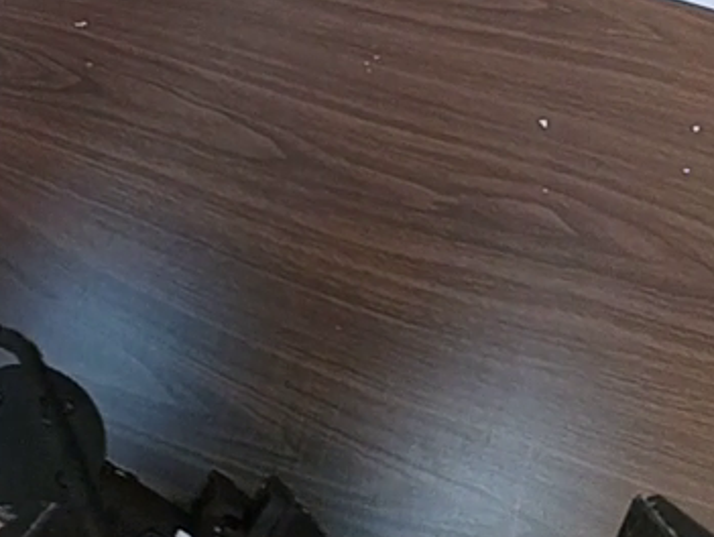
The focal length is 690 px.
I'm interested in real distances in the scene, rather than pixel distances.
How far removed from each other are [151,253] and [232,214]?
0.063 m

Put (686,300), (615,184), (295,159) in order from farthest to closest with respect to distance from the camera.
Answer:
(295,159) > (615,184) > (686,300)

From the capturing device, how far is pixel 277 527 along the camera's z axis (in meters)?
0.301

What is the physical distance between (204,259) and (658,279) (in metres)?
0.296

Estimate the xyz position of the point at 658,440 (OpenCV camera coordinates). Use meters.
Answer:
(0.175, 0.104, 0.372)

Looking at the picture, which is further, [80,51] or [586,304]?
[80,51]

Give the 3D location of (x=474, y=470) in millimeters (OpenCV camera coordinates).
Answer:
(67, 116, 380)

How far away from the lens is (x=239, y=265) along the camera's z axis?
1.478 feet

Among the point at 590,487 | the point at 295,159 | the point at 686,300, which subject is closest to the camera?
the point at 590,487

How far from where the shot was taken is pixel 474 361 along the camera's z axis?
0.406 meters

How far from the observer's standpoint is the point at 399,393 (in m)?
0.404

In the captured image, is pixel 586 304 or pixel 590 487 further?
pixel 586 304

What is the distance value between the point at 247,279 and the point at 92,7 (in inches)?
12.95

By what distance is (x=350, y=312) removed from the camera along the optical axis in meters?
0.428

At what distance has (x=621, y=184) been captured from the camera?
0.439 metres

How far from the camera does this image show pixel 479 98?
1.577 feet

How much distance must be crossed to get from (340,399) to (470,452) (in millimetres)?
82

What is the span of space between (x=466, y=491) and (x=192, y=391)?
176 millimetres

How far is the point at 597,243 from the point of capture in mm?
425

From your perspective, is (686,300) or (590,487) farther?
(686,300)

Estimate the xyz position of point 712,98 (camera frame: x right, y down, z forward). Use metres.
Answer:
(0.267, -0.120, 0.458)

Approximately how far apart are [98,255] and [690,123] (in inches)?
17.09

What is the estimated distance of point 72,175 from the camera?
49.7 cm
